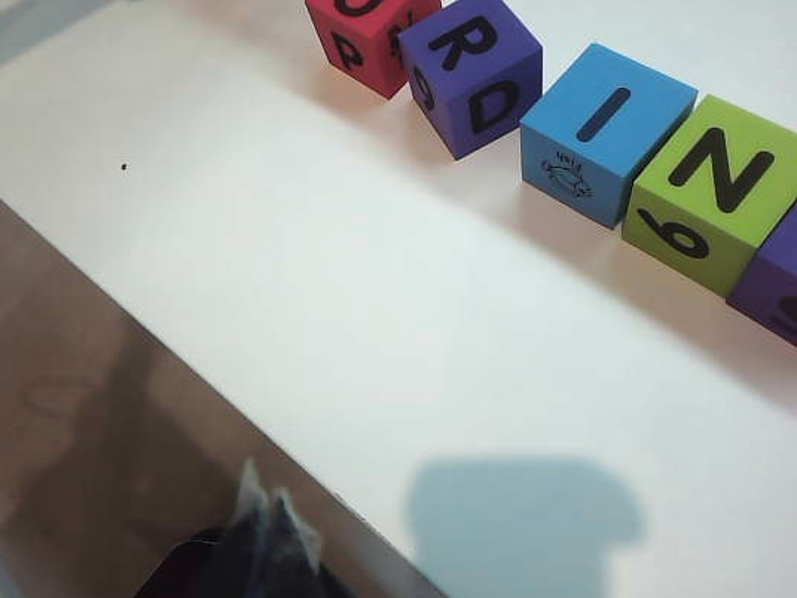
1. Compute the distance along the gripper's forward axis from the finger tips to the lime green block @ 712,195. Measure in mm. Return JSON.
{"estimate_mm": 170}
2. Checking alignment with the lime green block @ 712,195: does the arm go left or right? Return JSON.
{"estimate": "right"}
